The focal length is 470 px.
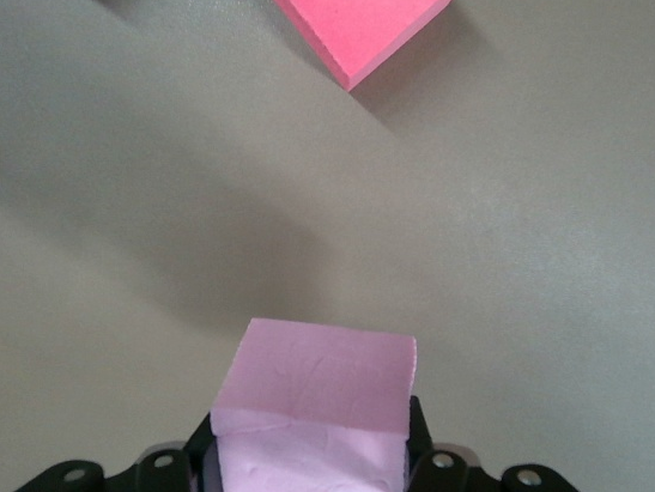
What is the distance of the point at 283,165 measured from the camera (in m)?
0.243

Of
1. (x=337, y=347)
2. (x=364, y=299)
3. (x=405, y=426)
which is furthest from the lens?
(x=364, y=299)

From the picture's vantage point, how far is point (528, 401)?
10.59 inches

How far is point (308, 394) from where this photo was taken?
14.1 cm

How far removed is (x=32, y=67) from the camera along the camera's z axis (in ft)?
0.775

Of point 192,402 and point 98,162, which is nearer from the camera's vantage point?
point 98,162

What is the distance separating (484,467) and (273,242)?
0.192m

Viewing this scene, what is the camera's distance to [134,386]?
0.907 ft

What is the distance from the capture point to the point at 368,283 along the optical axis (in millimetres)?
256

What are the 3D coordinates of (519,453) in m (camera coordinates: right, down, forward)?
(0.119, 0.129, 0.278)

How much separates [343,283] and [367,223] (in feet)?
0.118

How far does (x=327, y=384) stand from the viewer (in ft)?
0.475

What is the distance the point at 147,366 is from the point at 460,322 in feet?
0.600

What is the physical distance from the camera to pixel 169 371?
0.273m

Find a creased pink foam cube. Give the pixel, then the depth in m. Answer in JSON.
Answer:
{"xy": [315, 427], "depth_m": 0.132}

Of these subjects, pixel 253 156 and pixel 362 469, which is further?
pixel 253 156

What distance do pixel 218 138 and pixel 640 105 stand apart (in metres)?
0.214

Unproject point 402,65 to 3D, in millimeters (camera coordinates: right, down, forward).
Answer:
(37, -89, 229)
